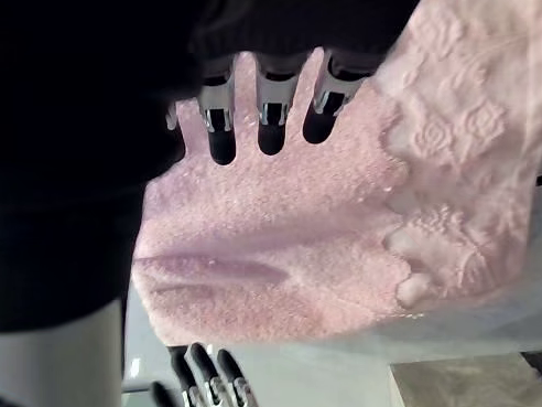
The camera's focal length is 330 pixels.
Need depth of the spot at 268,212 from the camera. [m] Around 0.348 m.
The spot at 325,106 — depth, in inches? Around 6.1 in.
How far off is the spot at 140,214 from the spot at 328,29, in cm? Around 6.1 cm.
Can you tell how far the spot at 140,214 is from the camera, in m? Around 0.067 m.
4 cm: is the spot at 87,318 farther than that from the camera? Yes.
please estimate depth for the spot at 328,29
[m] Around 0.083 m.
